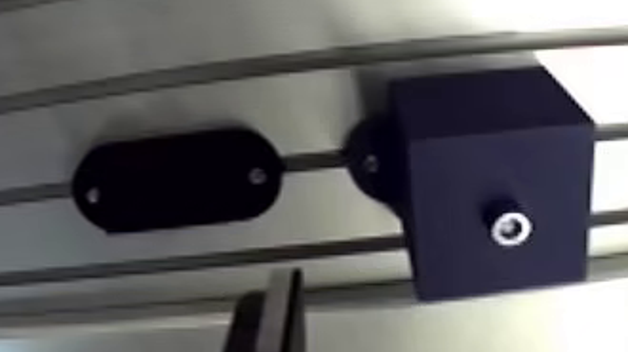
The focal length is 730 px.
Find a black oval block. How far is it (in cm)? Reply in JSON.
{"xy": [200, 177], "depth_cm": 33.5}
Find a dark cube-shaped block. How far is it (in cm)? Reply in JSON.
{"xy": [493, 126], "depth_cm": 27.6}
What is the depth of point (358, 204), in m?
0.362
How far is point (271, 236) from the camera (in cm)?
36.7
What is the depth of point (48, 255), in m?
0.368
